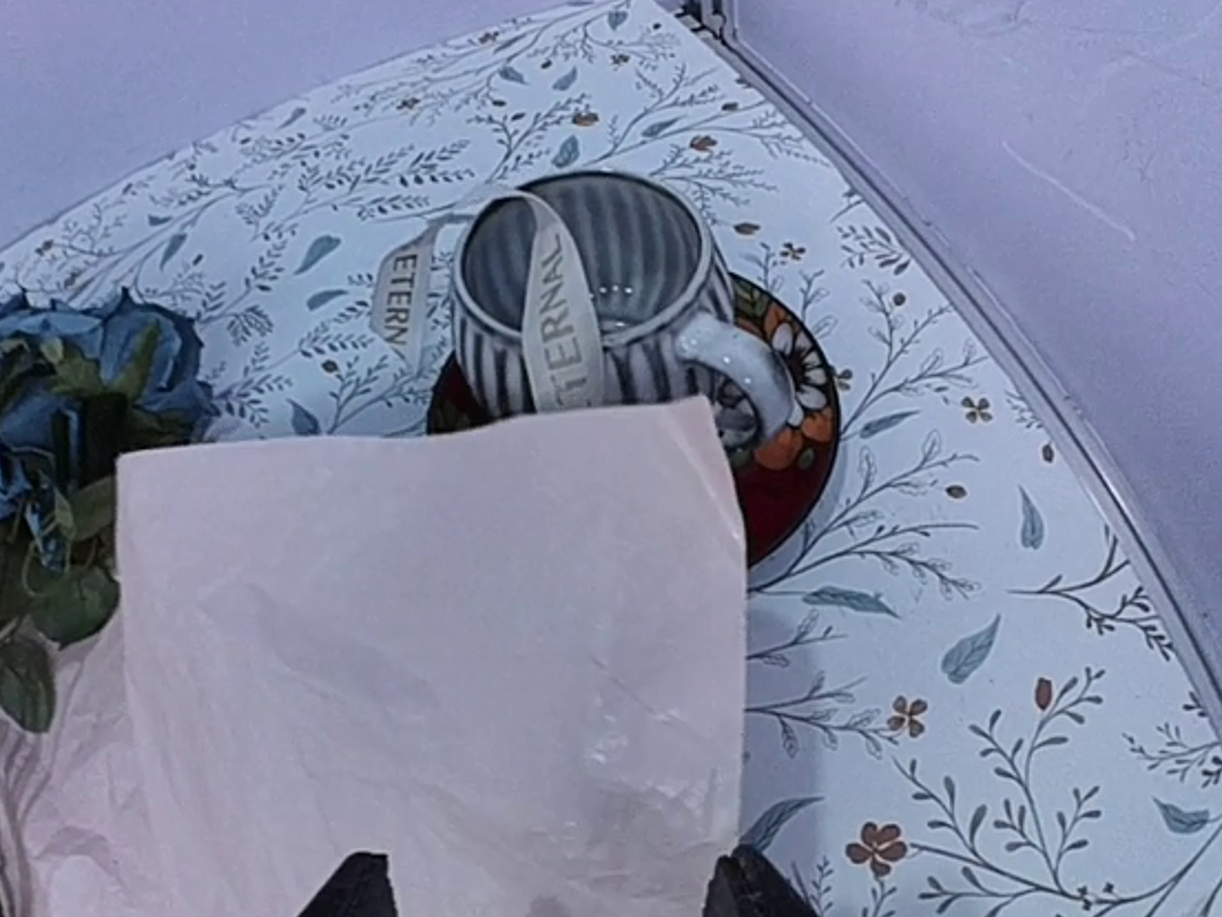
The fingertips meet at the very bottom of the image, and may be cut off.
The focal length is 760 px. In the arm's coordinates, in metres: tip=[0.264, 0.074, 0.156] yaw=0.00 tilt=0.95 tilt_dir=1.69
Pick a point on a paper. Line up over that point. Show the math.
Paper: at (452, 656)
Going straight down, the gripper lands at: (610, 880)
Error right in the picture ≈ -0.035 m
Error up in the picture ≈ 0.055 m
Picture right, in the arm's axes = (cos(yaw), sin(yaw)) = (cos(0.00), sin(0.00)) = (1.000, 0.000)
Picture up, in the arm's axes = (-sin(yaw), cos(yaw)) = (0.000, 1.000)
Move = error right × picture right + error up × picture up = -0.035 × (1.000, 0.000) + 0.055 × (0.000, 1.000) = (-0.035, 0.055) m
Goal = tip + move = (0.264, 0.074) + (-0.035, 0.055) = (0.229, 0.129) m
Distance to move = √((-0.035)² + 0.055²) = 0.065 m
Lined up before the move (within 0.02 m)? 0.065 ≥ 0.02, so no
